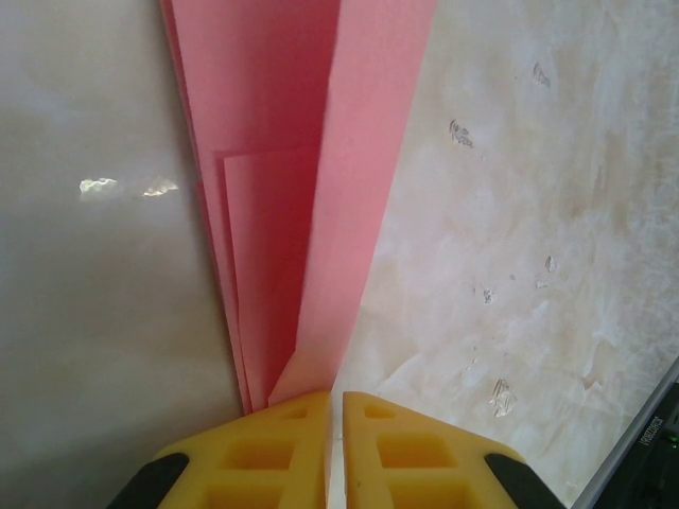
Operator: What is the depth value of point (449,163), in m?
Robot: Its depth is about 0.116 metres.
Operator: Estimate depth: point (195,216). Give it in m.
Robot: Approximately 0.072 metres.
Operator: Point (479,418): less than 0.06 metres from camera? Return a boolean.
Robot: False
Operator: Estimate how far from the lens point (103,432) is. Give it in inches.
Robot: About 2.6 inches from the camera.
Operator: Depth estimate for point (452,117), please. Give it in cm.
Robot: It's 11.4 centimetres away.
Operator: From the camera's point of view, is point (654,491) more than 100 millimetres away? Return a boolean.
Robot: True
